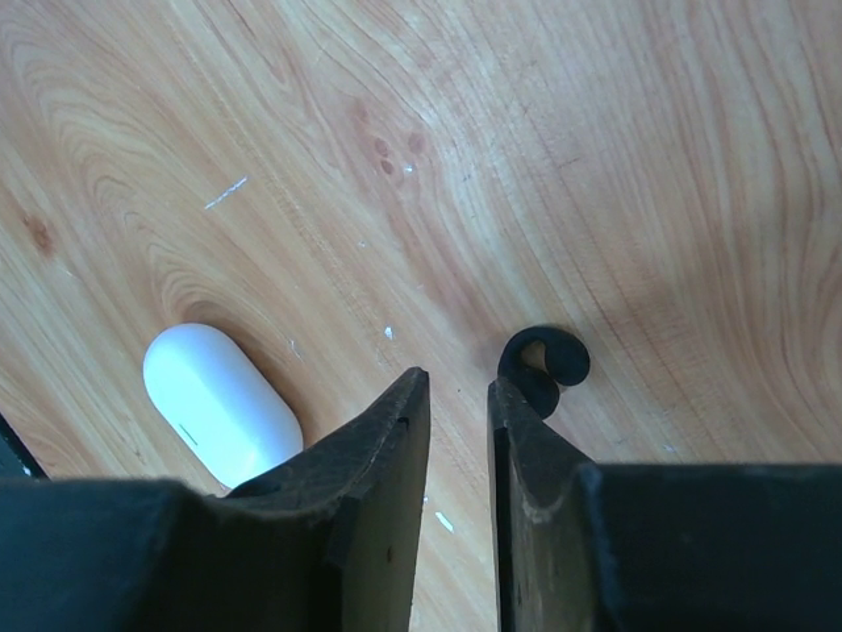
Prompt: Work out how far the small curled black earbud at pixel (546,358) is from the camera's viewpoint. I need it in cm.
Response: Measured from the camera, the small curled black earbud at pixel (546,358) is 15.5 cm away.

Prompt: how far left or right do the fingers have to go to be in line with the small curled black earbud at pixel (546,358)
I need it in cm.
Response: The TCP must translate sideways to align with the small curled black earbud at pixel (546,358), by 2.4 cm right.

